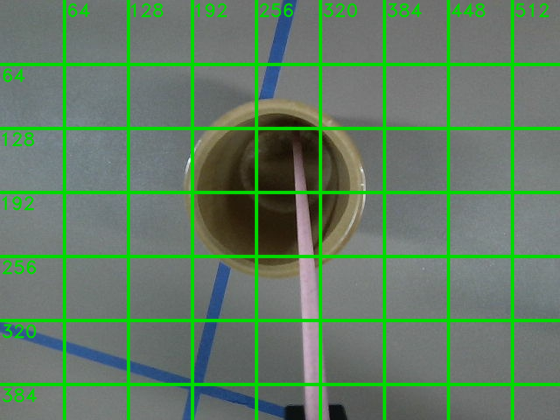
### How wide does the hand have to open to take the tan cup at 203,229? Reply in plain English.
The true width of the tan cup at 203,229 is 81mm.

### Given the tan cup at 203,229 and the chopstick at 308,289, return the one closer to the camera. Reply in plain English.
From the camera's viewpoint, the closer of the tan cup at 203,229 and the chopstick at 308,289 is the chopstick.

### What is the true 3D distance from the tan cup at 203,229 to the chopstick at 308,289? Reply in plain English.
The tan cup at 203,229 and the chopstick at 308,289 sit about 60mm from each other.

